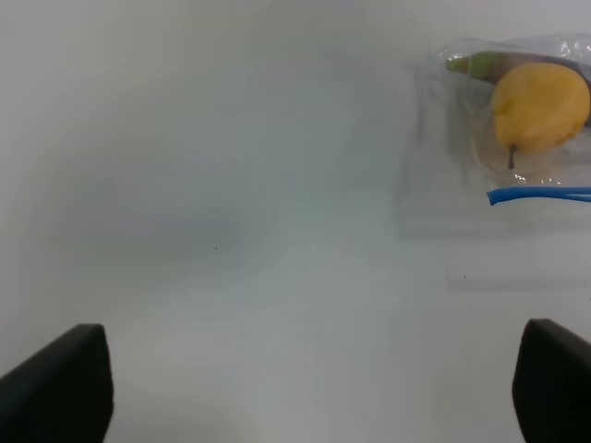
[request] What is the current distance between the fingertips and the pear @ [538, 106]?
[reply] Approximately 40.1 centimetres.
